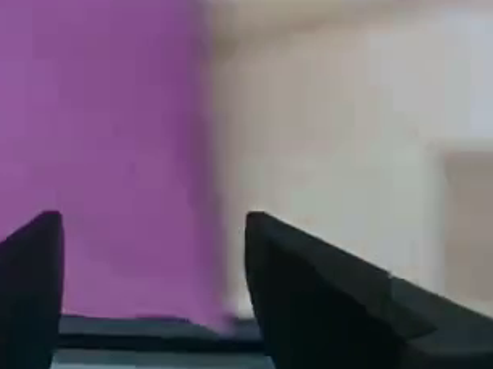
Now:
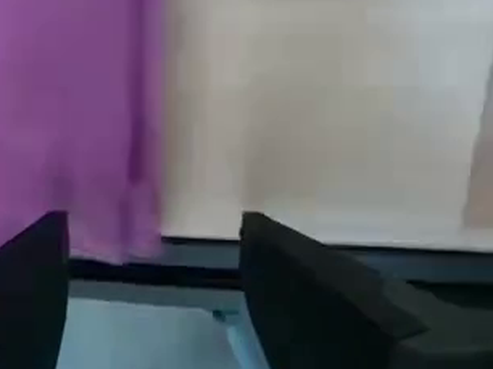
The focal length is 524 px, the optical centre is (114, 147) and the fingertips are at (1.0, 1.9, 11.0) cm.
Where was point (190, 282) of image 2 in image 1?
[235, 349]
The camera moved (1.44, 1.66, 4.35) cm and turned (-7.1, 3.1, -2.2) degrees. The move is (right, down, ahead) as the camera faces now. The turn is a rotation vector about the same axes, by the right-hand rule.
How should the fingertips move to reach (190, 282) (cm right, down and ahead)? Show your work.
In image 1: (235, 349)
Lens distortion: small
With the camera's turn undone = (235, 349) rotated by (7.1, -3.1, 2.2) degrees = (195, 279)
Shift in x = 195 - 190 = 5 px, too small to triangulate
Depth ≈ 13.3 cm
Right of the camera = (x - centre x) * depth / focal length = (190 - 114) * 13.3 / 524 = 1.9 cm
Down from the camera = (y - centre y) * depth / focal length = (282 - 147) * 13.3 / 524 = 3.4 cm
Offset = (right, down, depth) - fingertips = (1.9, 3.4, 13.3) - (1.0, 1.9, 11.0) = (0.9, 1.5, 2.3) cm
If I closed now, would that point be between the fingertips? no
